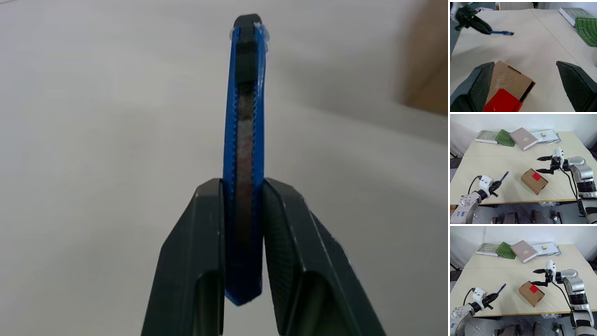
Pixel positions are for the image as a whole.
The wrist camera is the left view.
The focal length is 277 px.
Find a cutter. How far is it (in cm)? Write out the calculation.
Pixel: (245, 139)
Endpoints: (223, 159), (263, 160)
Span in the image = sqrt((263 - 223)^2 + (160 - 159)^2) = 40 px
Actual span: about 1.4 cm
Distance = focal length * actual span / span in the image = 277 * 1.4 / 40 = 9.7 cm
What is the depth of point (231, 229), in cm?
8.5
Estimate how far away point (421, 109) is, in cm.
18.7
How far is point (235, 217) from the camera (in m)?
0.085
